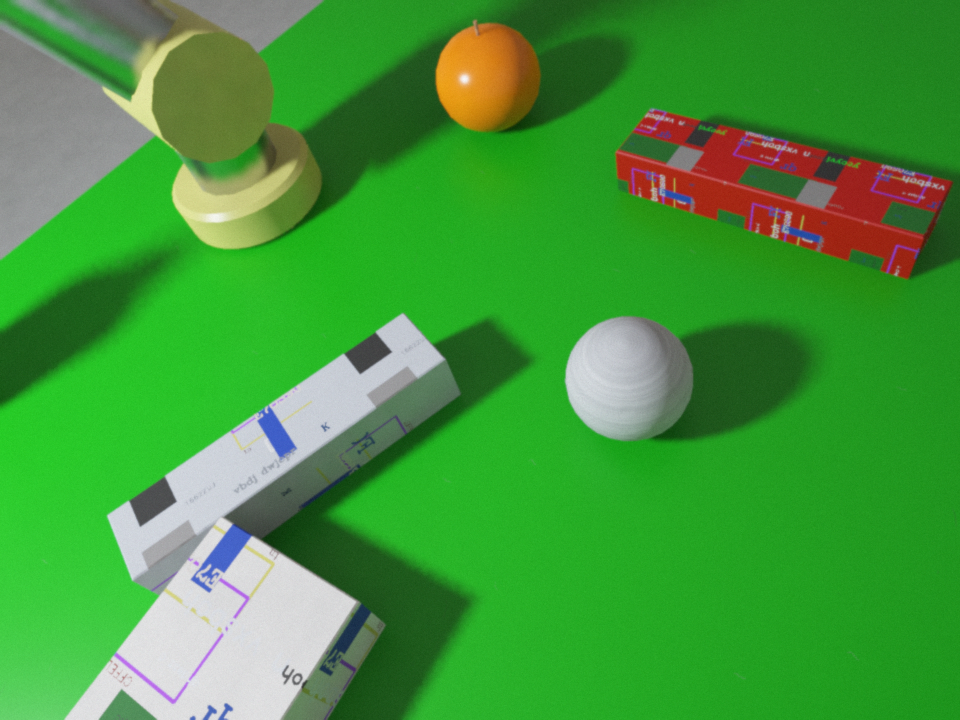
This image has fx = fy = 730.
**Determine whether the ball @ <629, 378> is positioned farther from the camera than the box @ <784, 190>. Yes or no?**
no

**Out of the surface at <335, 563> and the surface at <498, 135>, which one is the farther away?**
surface at <498, 135>

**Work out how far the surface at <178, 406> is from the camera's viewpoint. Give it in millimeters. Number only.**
463

